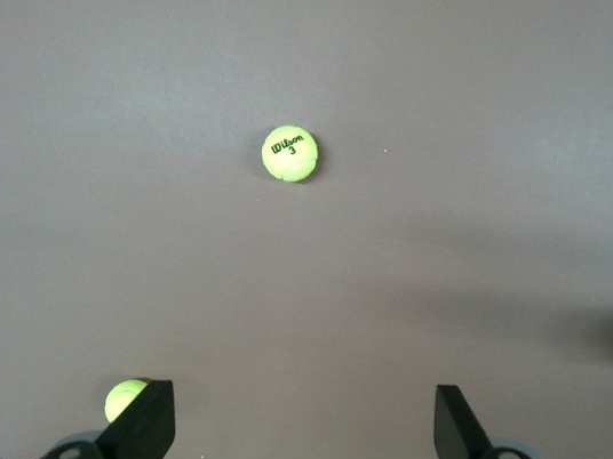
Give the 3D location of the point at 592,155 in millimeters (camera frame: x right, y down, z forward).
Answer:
(376, -97, 559)

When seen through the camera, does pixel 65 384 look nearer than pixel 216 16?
No

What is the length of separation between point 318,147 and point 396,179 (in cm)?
11.2

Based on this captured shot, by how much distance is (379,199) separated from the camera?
0.594m

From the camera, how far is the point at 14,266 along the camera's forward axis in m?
0.658

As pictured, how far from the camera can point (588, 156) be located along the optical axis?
560 mm

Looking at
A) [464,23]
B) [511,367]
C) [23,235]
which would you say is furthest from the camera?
[23,235]

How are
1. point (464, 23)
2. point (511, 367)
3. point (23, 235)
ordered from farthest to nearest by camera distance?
point (23, 235), point (511, 367), point (464, 23)

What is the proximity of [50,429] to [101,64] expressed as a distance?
0.548 meters

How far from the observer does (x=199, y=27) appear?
585 millimetres

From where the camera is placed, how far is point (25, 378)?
0.683m

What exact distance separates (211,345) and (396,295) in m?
0.277

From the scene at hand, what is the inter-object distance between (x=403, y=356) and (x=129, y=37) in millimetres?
569

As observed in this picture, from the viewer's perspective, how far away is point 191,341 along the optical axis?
2.130 feet

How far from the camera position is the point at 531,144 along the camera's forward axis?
0.565 meters

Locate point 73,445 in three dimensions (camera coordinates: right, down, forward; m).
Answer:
(-0.056, 0.053, 0.108)

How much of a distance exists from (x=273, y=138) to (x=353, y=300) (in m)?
0.246

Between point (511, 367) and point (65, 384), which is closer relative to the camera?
point (511, 367)

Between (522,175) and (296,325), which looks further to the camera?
(296,325)

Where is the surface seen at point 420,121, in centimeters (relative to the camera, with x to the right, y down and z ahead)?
(14.9, -14.1, 57.4)

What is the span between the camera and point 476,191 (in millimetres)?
580

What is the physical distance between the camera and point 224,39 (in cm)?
58.4

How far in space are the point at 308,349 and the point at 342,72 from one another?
38.4 centimetres
